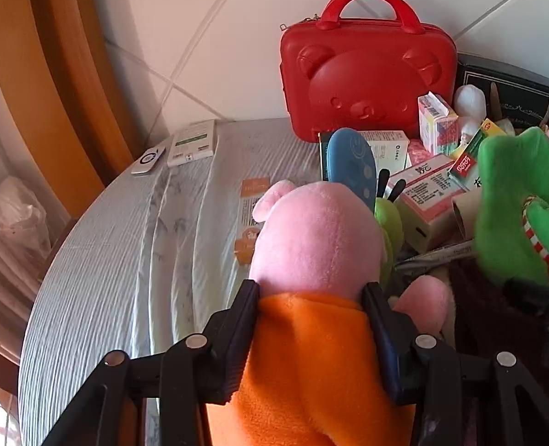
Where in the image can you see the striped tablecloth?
117,273
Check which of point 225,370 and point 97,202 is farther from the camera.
Point 97,202.
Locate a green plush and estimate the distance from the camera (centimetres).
525,190, 15.5 centimeters
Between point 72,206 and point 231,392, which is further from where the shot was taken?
Point 72,206.
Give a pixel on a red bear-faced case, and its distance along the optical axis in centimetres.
369,71, 35.6 centimeters
